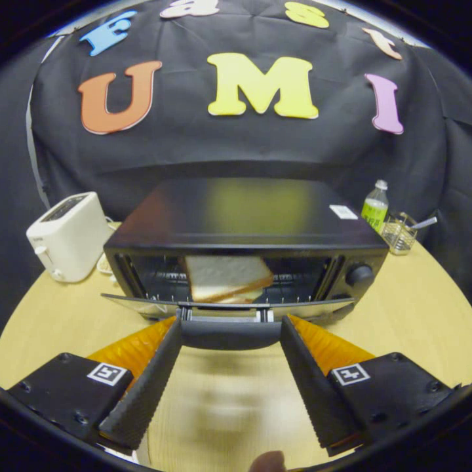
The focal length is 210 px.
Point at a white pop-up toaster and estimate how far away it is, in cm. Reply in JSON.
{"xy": [69, 233], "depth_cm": 32.6}
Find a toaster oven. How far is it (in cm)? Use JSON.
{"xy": [302, 251], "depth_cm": 19.7}
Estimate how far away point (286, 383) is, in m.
0.198
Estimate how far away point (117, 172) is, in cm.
62.1
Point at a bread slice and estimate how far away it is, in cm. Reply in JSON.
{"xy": [223, 276], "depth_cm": 25.7}
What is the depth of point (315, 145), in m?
0.610
